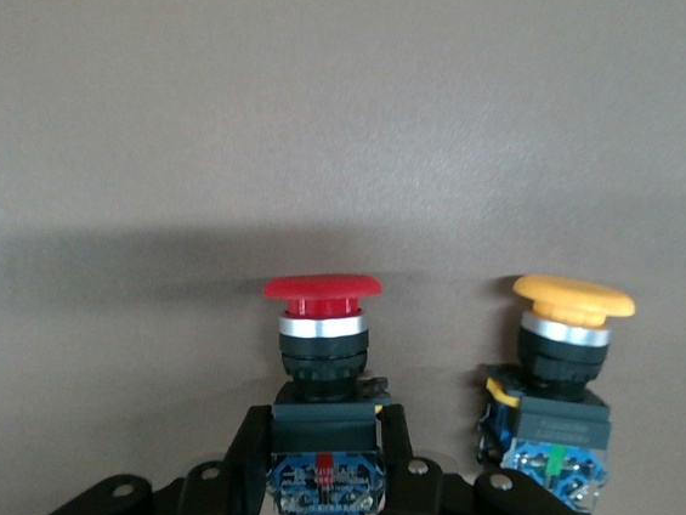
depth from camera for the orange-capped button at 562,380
Roughly 15.5 cm.
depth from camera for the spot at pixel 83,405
Roughly 17.8 cm.
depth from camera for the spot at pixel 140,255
Roughly 17.4 cm.
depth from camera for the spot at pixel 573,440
Roughly 15.3 cm.
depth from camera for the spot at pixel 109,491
Roughly 10.7 cm.
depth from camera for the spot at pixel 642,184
Roughly 17.7 cm.
